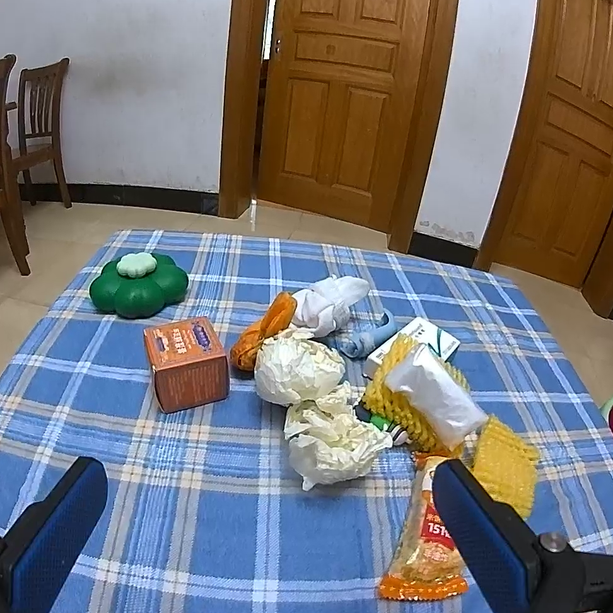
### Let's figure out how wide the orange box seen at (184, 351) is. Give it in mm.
48

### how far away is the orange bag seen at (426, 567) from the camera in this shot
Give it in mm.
171

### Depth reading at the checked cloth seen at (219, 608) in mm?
166

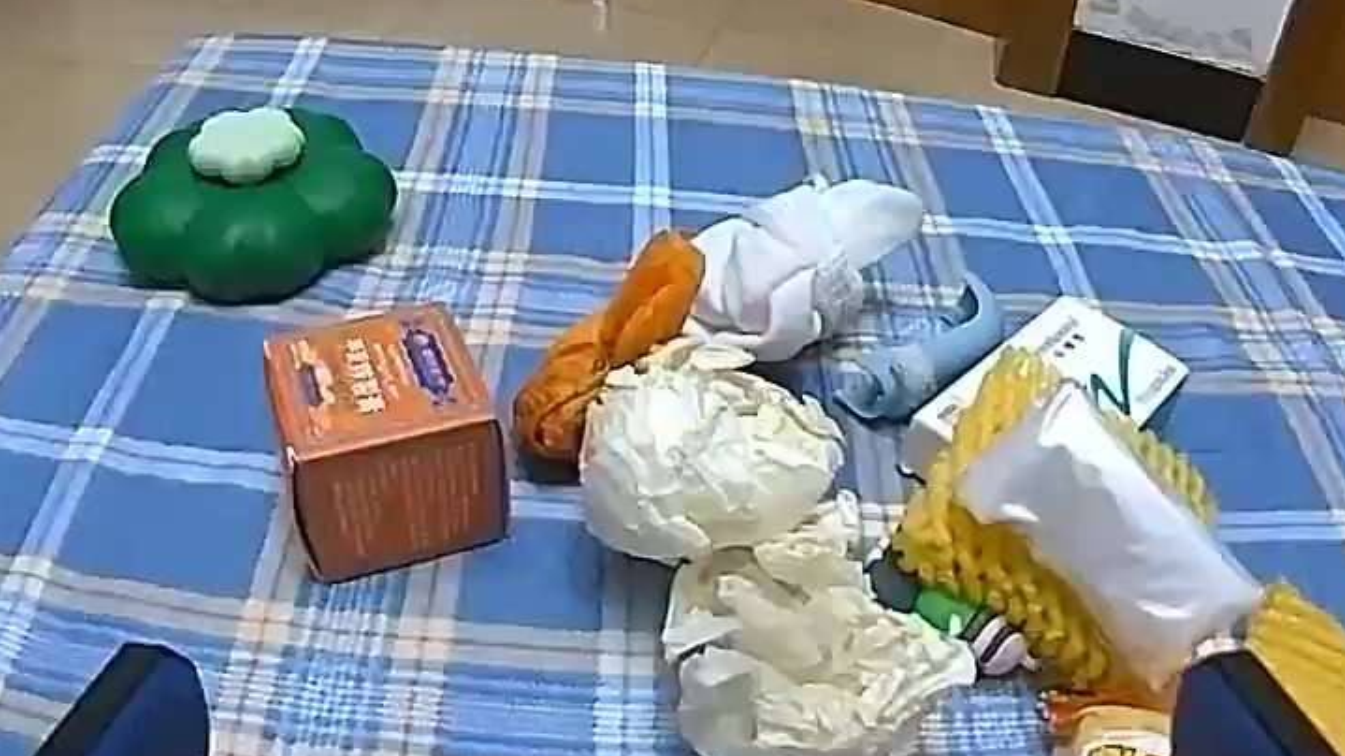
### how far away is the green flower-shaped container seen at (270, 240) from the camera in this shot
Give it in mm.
335

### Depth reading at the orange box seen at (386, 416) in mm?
249

